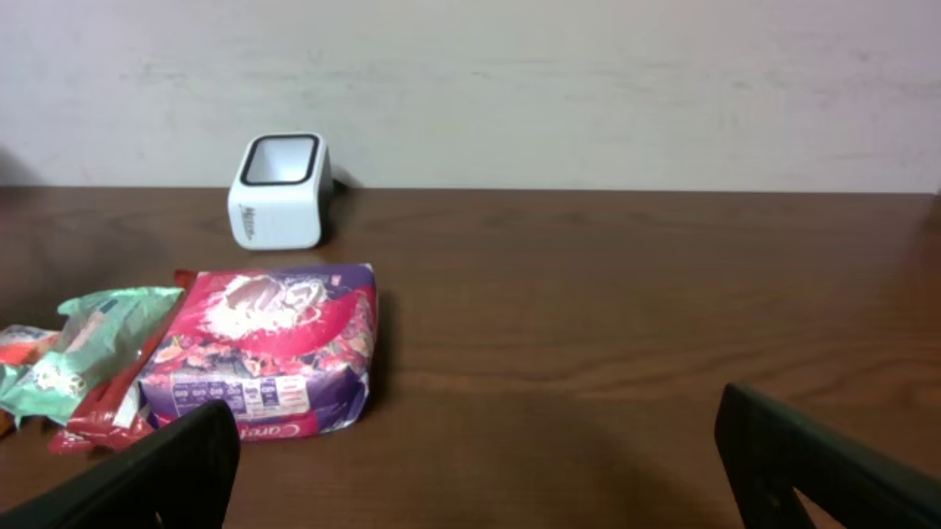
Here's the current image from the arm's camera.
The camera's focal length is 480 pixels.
Q1. In the camera view, does sliding the green packet near (115,316) toward the white barcode scanner near (283,185) mean moving it left or right?
A1. right

Q2. If the green packet near (115,316) and the white barcode scanner near (283,185) swapped places, on which side of the green packet near (115,316) would the white barcode scanner near (283,185) then be in the image, left or right?
A2. left

